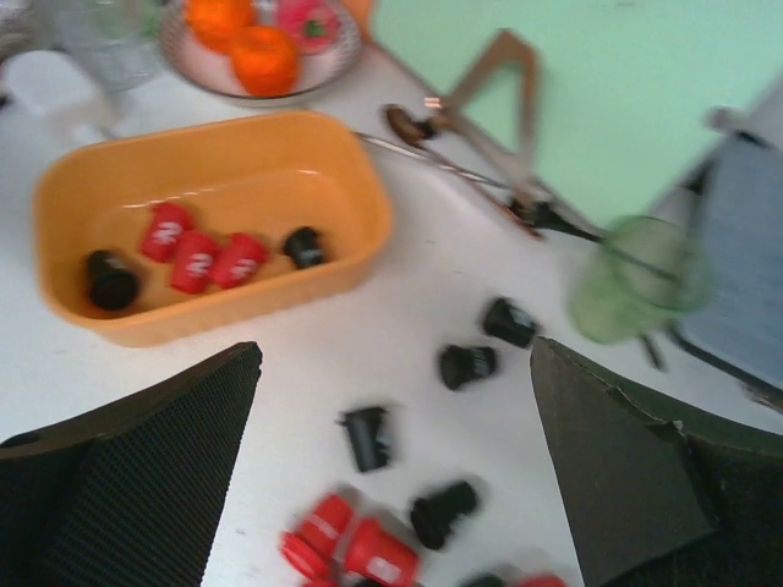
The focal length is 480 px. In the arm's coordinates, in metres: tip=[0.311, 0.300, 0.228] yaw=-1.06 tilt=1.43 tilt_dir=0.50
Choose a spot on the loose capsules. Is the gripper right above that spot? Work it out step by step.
Loose capsules: pixel (367, 438)
Going straight down, the gripper lands at: (356, 485)
Offset right in the image ≈ 0.006 m
Offset up in the image ≈ 0.025 m
Image right, in the arm's axes = (cos(yaw), sin(yaw)) = (cos(-1.06), sin(-1.06)) = (0.489, -0.872)
Image up, in the arm's axes = (-sin(yaw), cos(yaw)) = (0.872, 0.489)
Move = offset right * image right + offset up * image up = 0.006 * (0.489, -0.872) + 0.025 * (0.872, 0.489) = (0.025, 0.007) m
New position = tip + move = (0.311, 0.300) + (0.025, 0.007) = (0.336, 0.307) m
Distance to move = sqrt(0.025^2 + 0.007^2) = 0.026 m
Lined up (within 0.02 m)? 0.026 >= 0.02, so no
